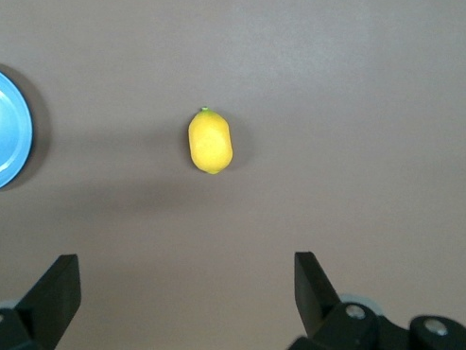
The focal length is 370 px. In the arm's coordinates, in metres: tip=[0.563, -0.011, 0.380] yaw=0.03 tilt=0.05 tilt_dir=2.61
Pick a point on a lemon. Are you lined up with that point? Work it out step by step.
Lemon: at (211, 147)
Spot straight below the gripper: (211, 148)
Gap right in the picture ≈ 0.000 m
Gap up in the picture ≈ 0.002 m
Picture right, in the arm's axes = (cos(yaw), sin(yaw)) = (cos(0.03), sin(0.03)) = (1.000, 0.030)
Picture up, in the arm's axes = (-sin(yaw), cos(yaw)) = (-0.030, 1.000)
Move = gap right × picture right + gap up × picture up = 0.000 × (1.000, 0.030) + 0.002 × (-0.030, 1.000) = (0.000, 0.002) m
New position = tip + move = (0.563, -0.011) + (0.000, 0.002) = (0.563, -0.009) m
Length of the move = √(0.000² + 0.002²) = 0.002 m
Lined up (within 0.02 m)? 0.002 < 0.02, so yes
